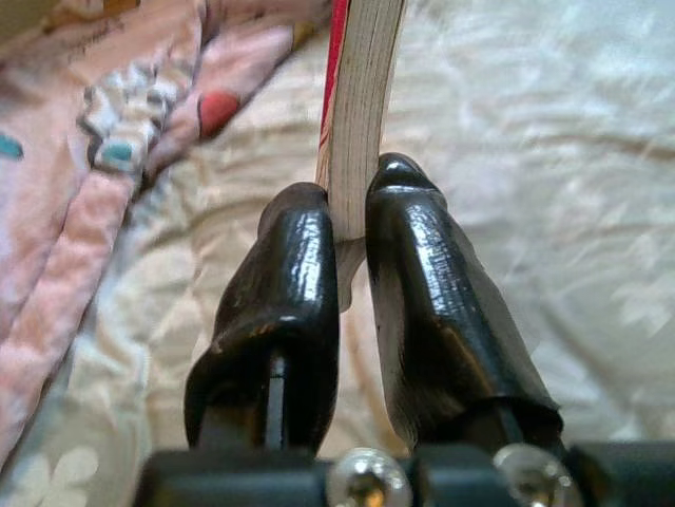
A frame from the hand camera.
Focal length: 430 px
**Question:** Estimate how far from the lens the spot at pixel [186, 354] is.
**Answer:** Its depth is about 277 millimetres.

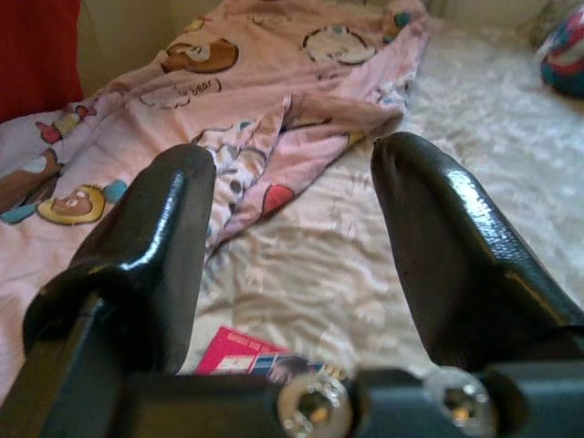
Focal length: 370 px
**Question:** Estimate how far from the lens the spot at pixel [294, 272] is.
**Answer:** Its depth is about 465 millimetres.

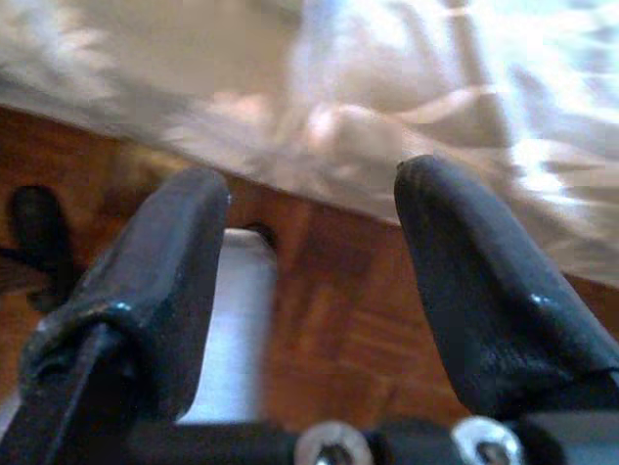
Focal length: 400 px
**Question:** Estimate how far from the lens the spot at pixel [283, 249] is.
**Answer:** Its depth is about 670 millimetres.

